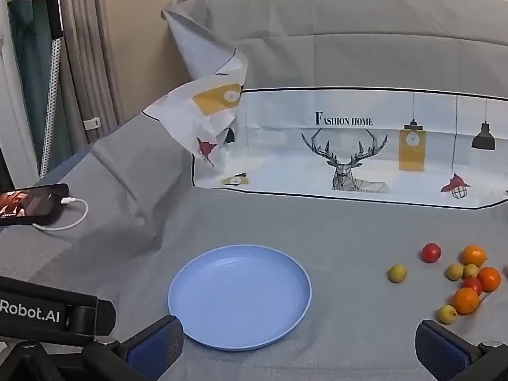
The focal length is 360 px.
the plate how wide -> About 19.6 centimeters across.
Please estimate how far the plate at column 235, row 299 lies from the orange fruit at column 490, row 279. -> About 37.5 centimeters.
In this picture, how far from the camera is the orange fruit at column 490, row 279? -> The camera is 48.2 centimeters from the orange fruit at column 490, row 279.
